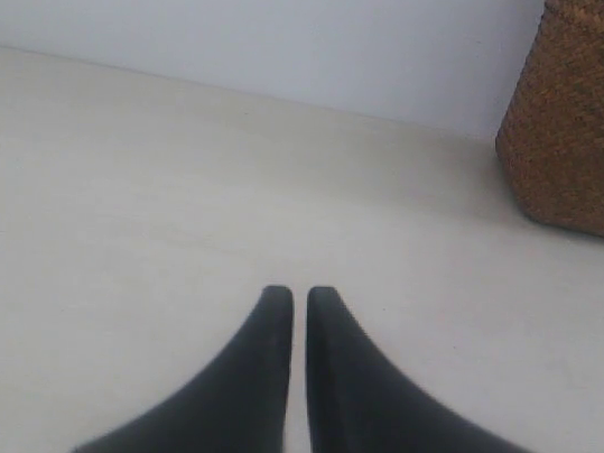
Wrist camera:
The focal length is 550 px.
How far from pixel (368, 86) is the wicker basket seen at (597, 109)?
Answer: 276 mm
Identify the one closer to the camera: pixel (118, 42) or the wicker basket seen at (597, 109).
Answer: The wicker basket seen at (597, 109)
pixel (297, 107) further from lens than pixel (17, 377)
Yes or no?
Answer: Yes
